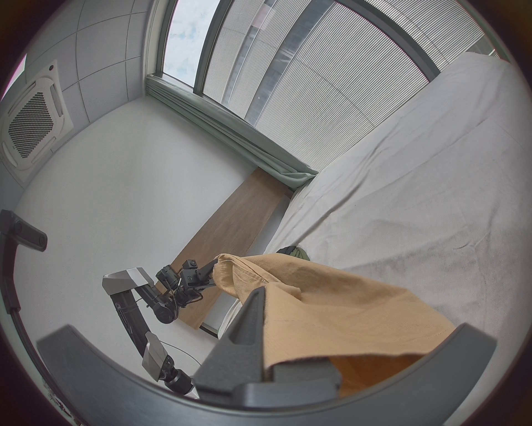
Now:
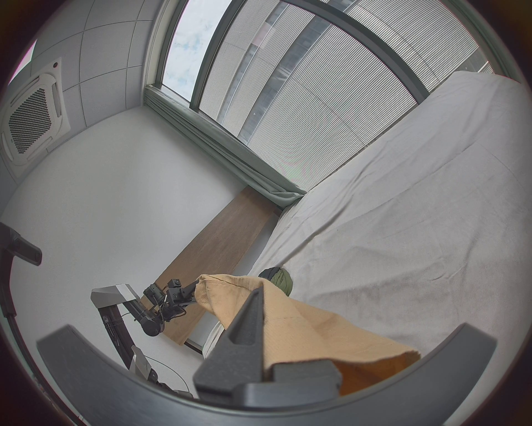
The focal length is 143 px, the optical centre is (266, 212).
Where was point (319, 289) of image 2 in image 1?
[339, 264]
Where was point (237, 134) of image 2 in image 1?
[243, 117]
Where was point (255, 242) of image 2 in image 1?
[268, 224]
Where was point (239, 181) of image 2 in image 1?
[249, 164]
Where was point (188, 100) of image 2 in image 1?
[191, 86]
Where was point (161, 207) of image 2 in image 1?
[171, 192]
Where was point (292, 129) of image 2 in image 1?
[302, 107]
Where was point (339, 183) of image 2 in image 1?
[353, 160]
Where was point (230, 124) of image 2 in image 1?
[235, 109]
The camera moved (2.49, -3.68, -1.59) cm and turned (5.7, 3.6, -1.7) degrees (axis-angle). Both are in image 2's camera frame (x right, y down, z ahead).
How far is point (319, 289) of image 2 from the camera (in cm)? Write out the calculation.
Match in image 1: (339, 264)
Lens distortion: too large to triangulate
Estimated depth ≈ 40.2 cm
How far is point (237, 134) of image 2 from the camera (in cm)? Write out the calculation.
Match in image 1: (243, 117)
Lens distortion: too large to triangulate
Estimated depth ≈ 134.2 cm
